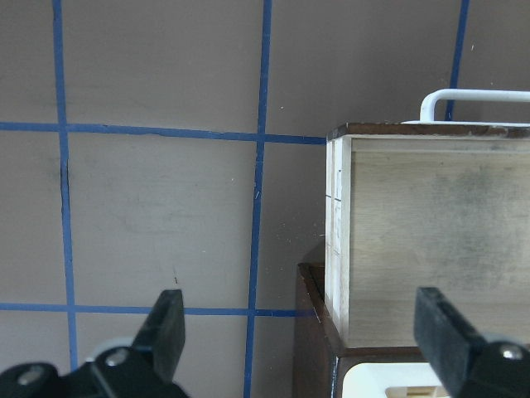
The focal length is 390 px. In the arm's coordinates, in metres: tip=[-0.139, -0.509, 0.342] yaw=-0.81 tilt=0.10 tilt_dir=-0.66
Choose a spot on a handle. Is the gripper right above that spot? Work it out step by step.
Handle: at (499, 95)
Where the gripper would land: (260, 178)
Error right in the picture ≈ 0.218 m
Error up in the picture ≈ 0.090 m
Picture right, in the arm's axes = (cos(yaw), sin(yaw)) = (cos(-0.81), sin(-0.81)) = (0.689, -0.724)
Picture up, in the arm's axes = (-sin(yaw), cos(yaw)) = (0.724, 0.689)
Move = error right · picture right + error up · picture up = 0.218 · (0.689, -0.724) + 0.090 · (0.724, 0.689) = (0.215, -0.096) m
Goal = tip + move = (-0.139, -0.509) + (0.215, -0.096) = (0.076, -0.605) m
Distance to move = √(0.215² + (-0.096)²) = 0.235 m
Lined up (within 0.02 m)? 0.235 ≥ 0.02, so no
